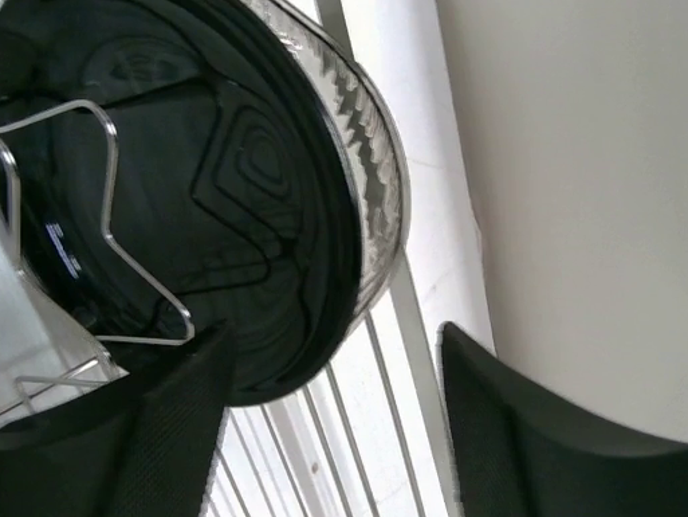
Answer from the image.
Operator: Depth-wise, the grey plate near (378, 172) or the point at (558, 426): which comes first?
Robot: point at (558, 426)
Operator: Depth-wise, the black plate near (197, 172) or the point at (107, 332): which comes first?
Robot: black plate near (197, 172)
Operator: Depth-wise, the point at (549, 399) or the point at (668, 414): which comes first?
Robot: point at (549, 399)
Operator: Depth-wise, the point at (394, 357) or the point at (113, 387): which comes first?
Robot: point at (113, 387)
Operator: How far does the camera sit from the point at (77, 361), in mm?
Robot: 234
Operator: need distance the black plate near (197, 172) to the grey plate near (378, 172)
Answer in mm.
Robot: 54
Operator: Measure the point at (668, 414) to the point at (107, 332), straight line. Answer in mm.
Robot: 408
